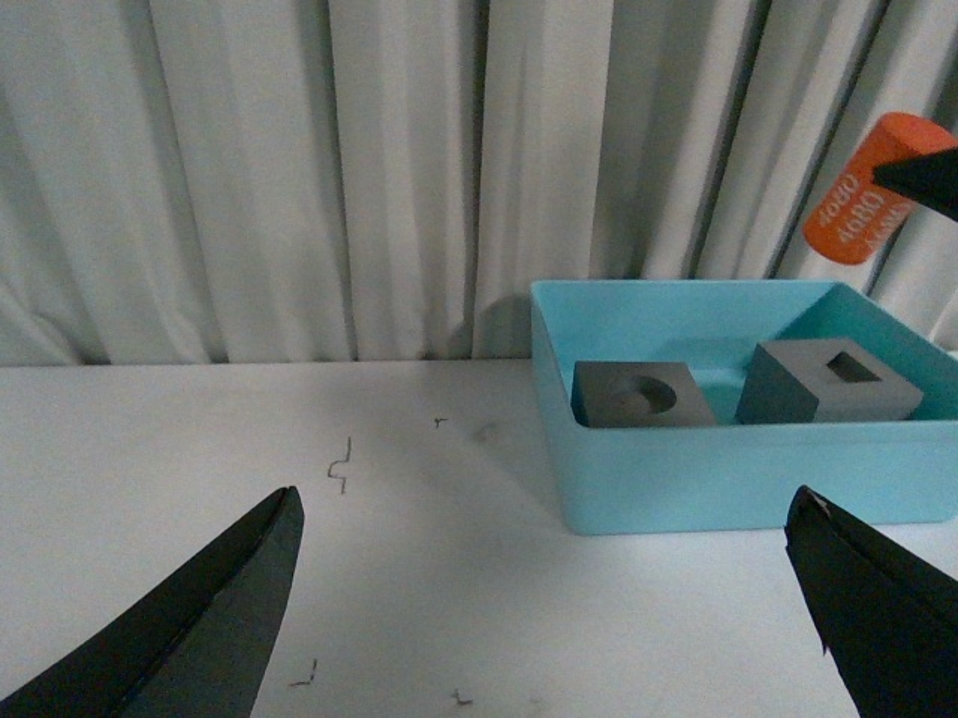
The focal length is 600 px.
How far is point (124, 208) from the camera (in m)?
0.51
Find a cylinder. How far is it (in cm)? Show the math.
Location: (865, 189)
Opposite edges: (844, 164), (909, 211)
Apparent span = sqrt((909 - 844)^2 + (211 - 164)^2) = 80 px
Actual span ≈ 3.7 cm
Distance from the camera = focal length * actual span / apparent span = 600 * 3.7 / 80 = 27.8 cm
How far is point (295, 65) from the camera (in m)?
0.47
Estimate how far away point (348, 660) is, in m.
0.35
